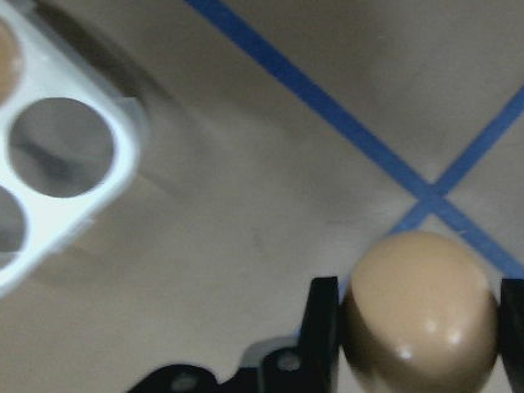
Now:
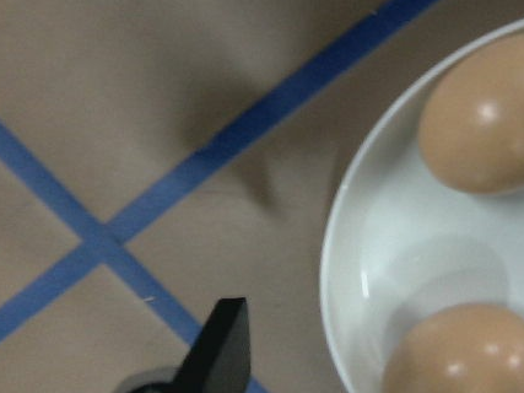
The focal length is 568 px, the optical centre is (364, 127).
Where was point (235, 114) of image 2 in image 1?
[513, 92]
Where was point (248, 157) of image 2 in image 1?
[523, 119]
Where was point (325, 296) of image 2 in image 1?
out of view
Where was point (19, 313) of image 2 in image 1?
hidden
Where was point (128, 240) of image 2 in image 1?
[449, 192]
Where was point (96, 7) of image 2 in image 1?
[424, 38]
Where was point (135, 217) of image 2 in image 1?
[453, 176]
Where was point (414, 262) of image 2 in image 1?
out of view
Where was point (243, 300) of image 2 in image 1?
on the gripper
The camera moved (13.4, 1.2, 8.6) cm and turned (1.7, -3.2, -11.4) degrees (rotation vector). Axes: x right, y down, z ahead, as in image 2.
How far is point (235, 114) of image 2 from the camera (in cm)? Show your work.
Match in image 1: (513, 92)
Lens distortion: small
Without the rotation = (513, 92) rotated by (-1.7, 3.2, 11.4) degrees = (550, 142)
Shift in x = 550 - 235 = 315 px
Pixels from centre = 550 - 364 = 186 px
Depth = (focal length * move right - pixels from centre * move ahead) / shift = (568 * 13.4 - 186 * 8.6) / 315 = (7611.2 - 1599.6) / 315 = 6011.6 / 315 = 19.1 cm
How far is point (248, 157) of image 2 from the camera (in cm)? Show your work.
Match in image 1: (523, 119)
Lens distortion: small
Without the rotation = (523, 119) rotated by (-1.7, 3.2, 11.4) degrees = (554, 171)
Shift in x = 554 - 248 = 306 px
Pixels from centre = 554 - 364 = 190 px
Depth = (focal length * move right - pixels from centre * move ahead) / shift = (568 * 13.4 - 190 * 8.6) / 306 = (7611.2 - 1634) / 306 = 5977.2 / 306 = 19.5 cm
